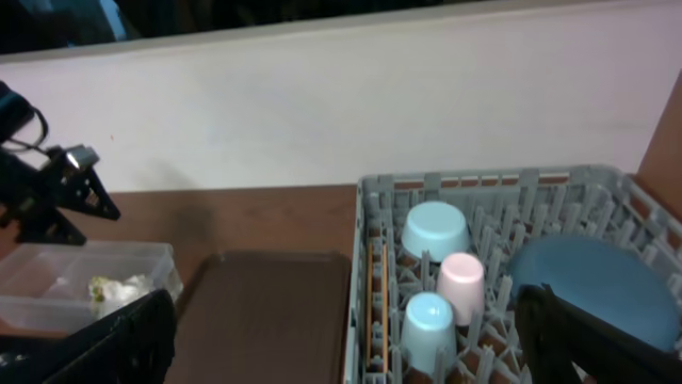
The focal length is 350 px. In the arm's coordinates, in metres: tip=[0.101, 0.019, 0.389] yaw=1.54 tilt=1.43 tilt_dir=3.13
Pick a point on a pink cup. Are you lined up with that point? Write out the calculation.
Pink cup: pixel (460, 288)
Where the gripper would land if it went straight down: below the picture
Error right in the picture ~ 0.123 m
Error up in the picture ~ 0.259 m
Picture right, in the arm's axes = (cos(yaw), sin(yaw)) = (cos(1.54), sin(1.54)) = (0.031, 1.000)
Picture up, in the arm's axes = (-sin(yaw), cos(yaw)) = (-1.000, 0.031)
Move = error right * picture right + error up * picture up = 0.123 * (0.031, 1.000) + 0.259 * (-1.000, 0.031) = (-0.255, 0.131) m
Target = tip + move = (0.101, 0.019) + (-0.255, 0.131) = (-0.154, 0.150) m
Length of the move = sqrt((-0.255)**2 + 0.131**2) = 0.287 m
Lined up (within 0.02 m)? 0.287 >= 0.02, so no
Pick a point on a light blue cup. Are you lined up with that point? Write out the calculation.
Light blue cup: pixel (427, 336)
Where the gripper would land if it went straight down: below the picture
Error right in the picture ~ 0.065 m
Error up in the picture ~ 0.191 m
Picture right, in the arm's axes = (cos(yaw), sin(yaw)) = (cos(1.54), sin(1.54)) = (0.031, 1.000)
Picture up, in the arm's axes = (-sin(yaw), cos(yaw)) = (-1.000, 0.031)
Move = error right * picture right + error up * picture up = 0.065 * (0.031, 1.000) + 0.191 * (-1.000, 0.031) = (-0.189, 0.071) m
Target = tip + move = (0.101, 0.019) + (-0.189, 0.071) = (-0.088, 0.090) m
Length of the move = sqrt((-0.189)**2 + 0.071**2) = 0.202 m
Lined up (within 0.02 m)? 0.202 >= 0.02, so no
